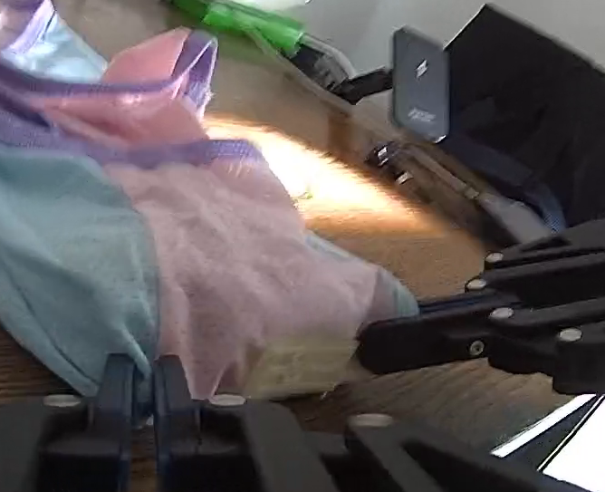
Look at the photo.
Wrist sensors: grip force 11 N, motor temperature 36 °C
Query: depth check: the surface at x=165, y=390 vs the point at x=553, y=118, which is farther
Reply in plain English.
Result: Between the surface at x=165, y=390 and the point at x=553, y=118, the more distant from the lens is the point at x=553, y=118.
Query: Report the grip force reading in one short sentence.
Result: The grip force is 11 N.
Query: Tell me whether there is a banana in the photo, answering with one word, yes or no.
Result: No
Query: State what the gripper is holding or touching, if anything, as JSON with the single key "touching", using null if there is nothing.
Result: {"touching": "pink and teal cloth with purple trim"}
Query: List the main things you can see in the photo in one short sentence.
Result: There is a pink and teal cloth with purple trim, black gripper parts, a wooden surface, a bright green object, and a dark rounded panel with a lightning bolt symbol.
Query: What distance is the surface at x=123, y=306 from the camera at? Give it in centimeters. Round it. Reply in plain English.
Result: In this image, the depth of the surface at x=123, y=306 is roughly 15 cm.
